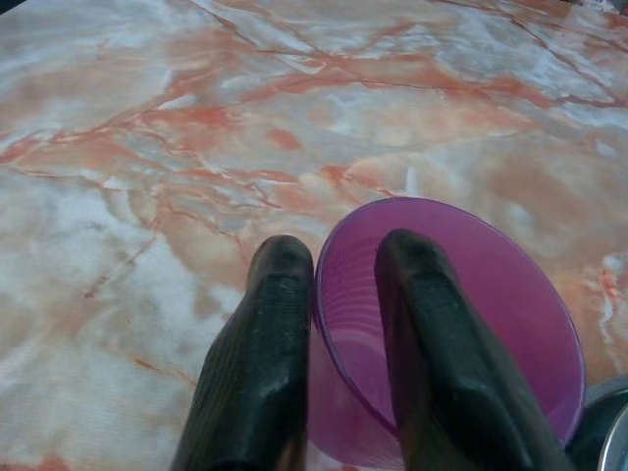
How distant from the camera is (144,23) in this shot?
36.5cm

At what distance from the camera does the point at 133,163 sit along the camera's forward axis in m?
0.24

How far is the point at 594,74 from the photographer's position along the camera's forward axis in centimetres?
46.0

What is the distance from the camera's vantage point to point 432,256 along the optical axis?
0.08 metres

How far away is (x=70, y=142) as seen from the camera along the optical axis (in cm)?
24.6

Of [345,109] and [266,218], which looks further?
[345,109]

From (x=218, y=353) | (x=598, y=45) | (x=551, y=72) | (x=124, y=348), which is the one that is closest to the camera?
(x=218, y=353)

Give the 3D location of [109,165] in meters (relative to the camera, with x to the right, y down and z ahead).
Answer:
(-0.126, -0.043, 0.238)

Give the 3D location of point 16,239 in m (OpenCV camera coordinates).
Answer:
(-0.150, 0.002, 0.195)

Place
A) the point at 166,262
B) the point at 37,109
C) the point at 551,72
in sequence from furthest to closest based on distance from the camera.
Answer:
the point at 551,72, the point at 37,109, the point at 166,262

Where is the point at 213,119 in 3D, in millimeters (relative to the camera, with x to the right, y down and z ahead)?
(-76, -84, 285)

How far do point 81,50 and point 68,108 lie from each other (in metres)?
0.08

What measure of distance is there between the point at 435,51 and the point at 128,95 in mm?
315

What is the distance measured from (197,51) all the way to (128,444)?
0.31 meters

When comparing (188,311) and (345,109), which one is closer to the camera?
(188,311)

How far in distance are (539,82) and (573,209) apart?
0.20m

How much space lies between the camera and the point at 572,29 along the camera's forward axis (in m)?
0.56

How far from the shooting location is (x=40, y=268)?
0.615ft

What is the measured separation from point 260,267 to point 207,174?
177 millimetres

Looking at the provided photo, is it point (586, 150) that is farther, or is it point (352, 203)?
point (586, 150)

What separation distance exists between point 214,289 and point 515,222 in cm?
19.8

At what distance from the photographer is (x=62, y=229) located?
8.02 inches

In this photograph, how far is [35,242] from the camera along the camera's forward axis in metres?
0.20
